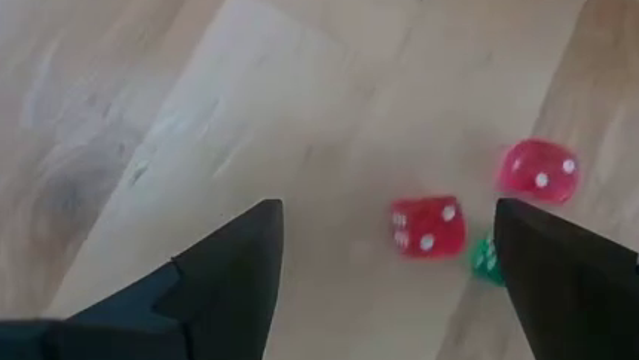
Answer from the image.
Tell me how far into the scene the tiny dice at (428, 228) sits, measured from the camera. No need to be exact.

About 4 inches

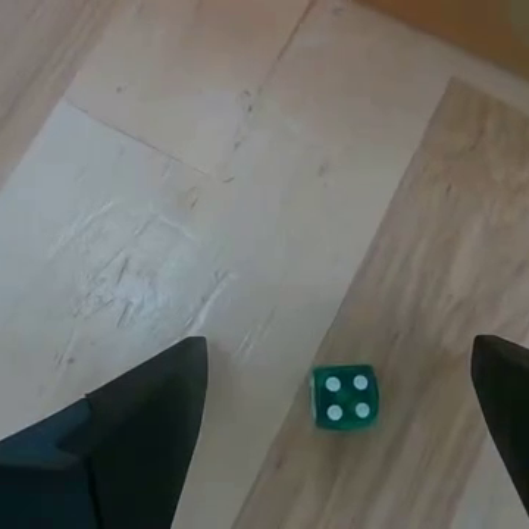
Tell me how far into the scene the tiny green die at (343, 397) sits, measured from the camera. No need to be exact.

About 4 inches

